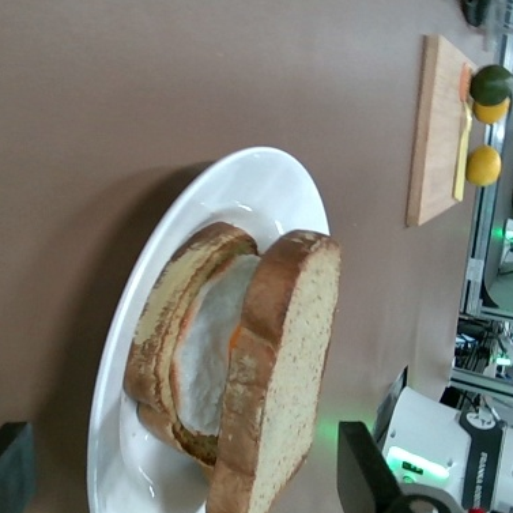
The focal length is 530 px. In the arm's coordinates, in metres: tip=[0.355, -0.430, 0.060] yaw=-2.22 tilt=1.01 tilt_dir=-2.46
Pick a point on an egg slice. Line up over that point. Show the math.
Egg slice: at (202, 357)
Where the gripper would land: (104, 400)
Error right in the image: about 0.062 m
Error up in the image: about -0.014 m, after correcting for the viewing angle (in raw pixels, the point is above the landing spot)
Image right, in the arm's axes = (cos(yaw), sin(yaw)) = (cos(-2.22), sin(-2.22)) = (-0.605, -0.797)
Image up, in the arm's axes = (-sin(yaw), cos(yaw)) = (0.797, -0.605)
Move = error right * image right + error up * image up = 0.062 * (-0.605, -0.797) + (-0.014) * (0.797, -0.605) = (-0.049, -0.041) m
Goal = tip + move = (0.355, -0.430) + (-0.049, -0.041) = (0.306, -0.471) m
Length of the move = sqrt((-0.049)^2 + (-0.041)^2) = 0.064 m
Lined up before the move (within 0.02 m)? 0.064 >= 0.02, so no
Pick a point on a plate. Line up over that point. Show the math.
Plate: at (147, 487)
Where the gripper would land: (104, 400)
Error right in the image: about 0.040 m
Error up in the image: about -0.079 m
Image right, in the arm's axes = (cos(yaw), sin(yaw)) = (cos(-2.22), sin(-2.22)) = (-0.605, -0.797)
Image up, in the arm's axes = (-sin(yaw), cos(yaw)) = (0.797, -0.605)
Move = error right * image right + error up * image up = 0.040 * (-0.605, -0.797) + (-0.079) * (0.797, -0.605) = (-0.087, 0.016) m
Goal = tip + move = (0.355, -0.430) + (-0.087, 0.016) = (0.268, -0.414) m
Length of the move = sqrt((-0.087)^2 + 0.016^2) = 0.088 m
Lined up before the move (within 0.02 m)? 0.088 >= 0.02, so no
